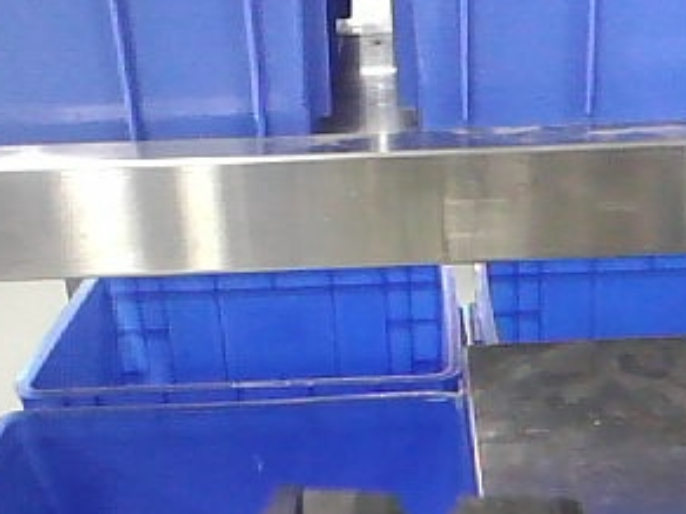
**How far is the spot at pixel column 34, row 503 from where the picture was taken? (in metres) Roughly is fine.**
1.08 metres

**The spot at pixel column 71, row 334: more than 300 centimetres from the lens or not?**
no

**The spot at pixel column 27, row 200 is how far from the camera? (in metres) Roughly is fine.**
0.58 metres

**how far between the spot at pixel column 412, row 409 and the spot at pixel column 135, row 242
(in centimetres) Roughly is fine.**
54 centimetres

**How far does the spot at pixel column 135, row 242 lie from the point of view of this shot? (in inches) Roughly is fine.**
23 inches

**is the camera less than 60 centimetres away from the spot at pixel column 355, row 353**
no

